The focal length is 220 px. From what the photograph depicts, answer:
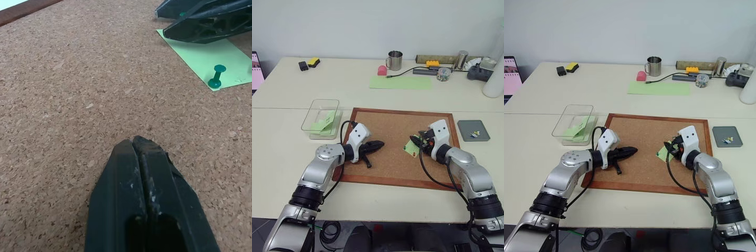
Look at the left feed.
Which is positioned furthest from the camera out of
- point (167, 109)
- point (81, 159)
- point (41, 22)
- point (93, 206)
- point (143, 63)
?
point (41, 22)

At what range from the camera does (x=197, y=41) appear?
16.3 centimetres

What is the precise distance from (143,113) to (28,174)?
0.213 ft

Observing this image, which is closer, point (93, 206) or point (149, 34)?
point (93, 206)

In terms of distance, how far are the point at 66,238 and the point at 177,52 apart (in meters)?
0.139

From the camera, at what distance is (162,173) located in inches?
2.69

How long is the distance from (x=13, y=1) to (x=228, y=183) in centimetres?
21.9

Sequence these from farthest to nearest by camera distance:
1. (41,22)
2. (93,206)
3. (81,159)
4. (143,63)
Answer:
(41,22), (143,63), (81,159), (93,206)

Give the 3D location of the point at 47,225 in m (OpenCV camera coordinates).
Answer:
(-0.030, 0.038, 0.082)

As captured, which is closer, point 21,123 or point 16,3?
point 21,123

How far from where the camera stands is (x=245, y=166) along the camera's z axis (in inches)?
4.20

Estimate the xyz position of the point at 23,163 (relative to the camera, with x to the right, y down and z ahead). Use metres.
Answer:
(-0.046, 0.017, 0.096)

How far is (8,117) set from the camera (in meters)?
0.112

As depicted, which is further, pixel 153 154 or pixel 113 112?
pixel 113 112

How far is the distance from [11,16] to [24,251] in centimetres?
17.4

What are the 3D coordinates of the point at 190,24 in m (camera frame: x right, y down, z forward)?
(0.044, -0.070, 0.153)

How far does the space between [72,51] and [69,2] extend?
81 millimetres

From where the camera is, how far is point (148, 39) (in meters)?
0.170

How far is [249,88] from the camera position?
144mm

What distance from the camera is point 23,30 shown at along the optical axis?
16.5cm

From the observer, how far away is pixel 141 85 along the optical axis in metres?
0.136

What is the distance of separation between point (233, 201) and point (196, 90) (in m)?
0.069

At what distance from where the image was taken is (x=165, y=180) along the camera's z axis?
66 millimetres
